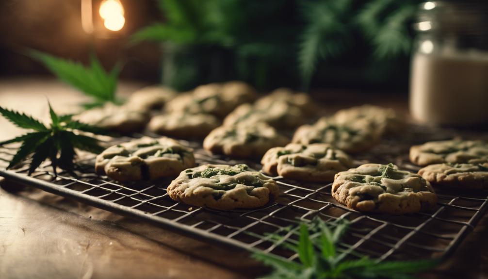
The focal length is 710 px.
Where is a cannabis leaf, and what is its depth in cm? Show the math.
Pixel: (83, 77)
Opposite edges: (28, 52), (119, 100)
Size in the image = √((119 - 28)² + (100 - 52)²) = 103 px
Actual size ≈ 10.6 cm
Distance from the camera = focal length × actual size / size in the image = 710 × 10.6 / 103 = 73.1 cm
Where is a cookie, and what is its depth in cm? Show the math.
Pixel: (223, 188)
Opposite edges: (168, 186), (277, 188)
Size in the image = √((277 - 168)² + (188 - 186)²) = 109 px
Actual size ≈ 7.1 cm
Distance from the camera = focal length × actual size / size in the image = 710 × 7.1 / 109 = 46.2 cm
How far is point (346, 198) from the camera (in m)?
0.456
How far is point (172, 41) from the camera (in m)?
0.865
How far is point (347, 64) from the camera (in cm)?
94.6
